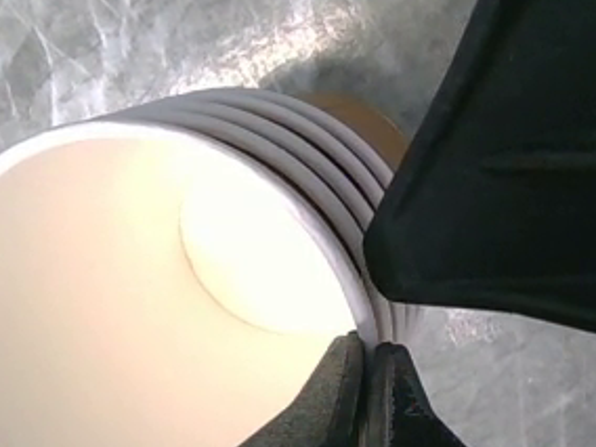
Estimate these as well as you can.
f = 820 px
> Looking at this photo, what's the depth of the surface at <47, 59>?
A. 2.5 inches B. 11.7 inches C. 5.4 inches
B.
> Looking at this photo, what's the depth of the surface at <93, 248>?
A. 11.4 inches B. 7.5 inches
B.
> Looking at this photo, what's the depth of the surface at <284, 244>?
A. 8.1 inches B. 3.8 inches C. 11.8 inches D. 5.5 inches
A.
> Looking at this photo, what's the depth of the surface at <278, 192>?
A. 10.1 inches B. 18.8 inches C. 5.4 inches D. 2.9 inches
C.
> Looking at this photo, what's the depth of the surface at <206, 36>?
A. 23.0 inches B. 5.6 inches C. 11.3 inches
C.
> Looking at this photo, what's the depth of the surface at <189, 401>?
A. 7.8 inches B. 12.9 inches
A.
